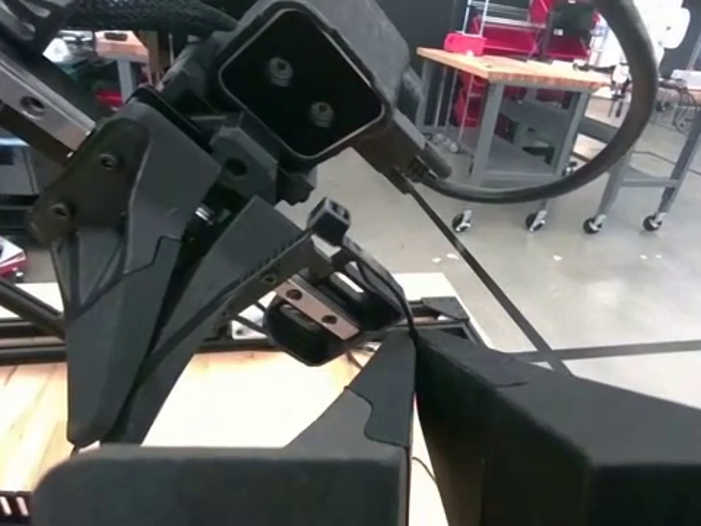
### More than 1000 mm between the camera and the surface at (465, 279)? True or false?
True.

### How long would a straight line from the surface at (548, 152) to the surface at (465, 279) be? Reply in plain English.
Approximately 1521 mm.

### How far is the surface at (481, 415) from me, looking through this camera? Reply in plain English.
Maybe 64 mm.

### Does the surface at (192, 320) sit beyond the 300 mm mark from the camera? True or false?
False.

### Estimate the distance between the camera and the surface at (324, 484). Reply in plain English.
Estimated at 35 mm.

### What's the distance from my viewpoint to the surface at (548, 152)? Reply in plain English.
Close to 3446 mm.

